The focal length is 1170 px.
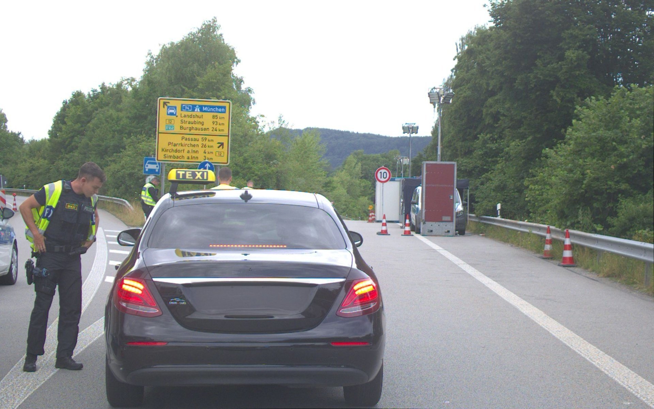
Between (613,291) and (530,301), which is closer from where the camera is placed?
(530,301)

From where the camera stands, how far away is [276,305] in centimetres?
694

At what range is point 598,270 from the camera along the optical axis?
912 inches

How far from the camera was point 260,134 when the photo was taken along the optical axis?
65222 mm

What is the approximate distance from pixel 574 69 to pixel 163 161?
23.6 m

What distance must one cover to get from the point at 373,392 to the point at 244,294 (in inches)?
48.2

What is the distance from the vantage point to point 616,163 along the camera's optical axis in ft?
82.1

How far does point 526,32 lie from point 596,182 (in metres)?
18.6

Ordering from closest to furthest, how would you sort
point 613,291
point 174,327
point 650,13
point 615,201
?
point 174,327 → point 613,291 → point 615,201 → point 650,13

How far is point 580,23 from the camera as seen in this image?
42153 millimetres

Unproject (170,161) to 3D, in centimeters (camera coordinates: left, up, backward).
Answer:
(756, 188, -5721)

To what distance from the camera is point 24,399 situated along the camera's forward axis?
322 inches

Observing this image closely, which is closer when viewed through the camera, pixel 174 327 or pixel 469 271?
pixel 174 327

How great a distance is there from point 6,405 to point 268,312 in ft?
7.15

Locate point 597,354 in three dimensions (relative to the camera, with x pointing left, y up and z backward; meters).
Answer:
(-2.56, -1.44, -10.96)

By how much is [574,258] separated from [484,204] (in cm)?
2507

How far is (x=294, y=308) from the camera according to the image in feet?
23.2

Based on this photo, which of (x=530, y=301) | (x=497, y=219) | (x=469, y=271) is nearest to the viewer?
(x=530, y=301)

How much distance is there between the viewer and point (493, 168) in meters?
60.4

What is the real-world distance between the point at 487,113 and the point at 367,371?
5522 cm

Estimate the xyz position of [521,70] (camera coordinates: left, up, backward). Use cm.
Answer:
(-738, 485, -4382)

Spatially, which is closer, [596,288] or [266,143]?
[596,288]

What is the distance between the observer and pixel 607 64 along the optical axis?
43.9 meters
